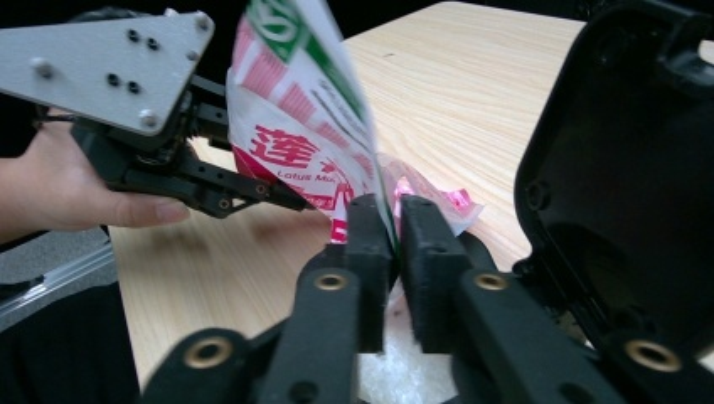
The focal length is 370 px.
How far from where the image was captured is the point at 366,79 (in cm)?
44.3

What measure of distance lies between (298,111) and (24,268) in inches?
63.28

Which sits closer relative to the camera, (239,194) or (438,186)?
(239,194)

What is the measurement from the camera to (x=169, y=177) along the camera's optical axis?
187 millimetres

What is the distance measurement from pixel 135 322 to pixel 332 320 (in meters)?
0.233

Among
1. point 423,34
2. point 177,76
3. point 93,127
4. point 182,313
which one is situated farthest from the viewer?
point 423,34

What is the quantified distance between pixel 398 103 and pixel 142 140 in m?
0.278

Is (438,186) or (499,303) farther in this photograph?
(438,186)

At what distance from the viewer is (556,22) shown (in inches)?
18.78

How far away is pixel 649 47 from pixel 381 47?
0.466 meters

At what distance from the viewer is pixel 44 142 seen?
192mm

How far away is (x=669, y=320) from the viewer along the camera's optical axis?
0.078 metres

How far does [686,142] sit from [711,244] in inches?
0.83

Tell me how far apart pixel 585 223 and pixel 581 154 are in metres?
0.020

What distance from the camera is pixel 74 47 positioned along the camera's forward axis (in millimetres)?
129

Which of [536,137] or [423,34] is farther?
[423,34]

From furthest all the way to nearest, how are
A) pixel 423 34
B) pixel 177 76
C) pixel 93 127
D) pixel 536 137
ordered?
pixel 423 34, pixel 93 127, pixel 177 76, pixel 536 137

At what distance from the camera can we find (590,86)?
0.327 ft

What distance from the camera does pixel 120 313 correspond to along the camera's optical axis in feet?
1.095

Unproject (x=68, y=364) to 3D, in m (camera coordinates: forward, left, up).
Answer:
(0.297, 0.235, -0.132)

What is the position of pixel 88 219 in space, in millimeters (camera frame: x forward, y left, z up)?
(198, 146, -9)

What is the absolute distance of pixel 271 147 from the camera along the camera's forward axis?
0.158 m

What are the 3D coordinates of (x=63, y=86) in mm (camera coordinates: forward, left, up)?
(126, 102, 40)
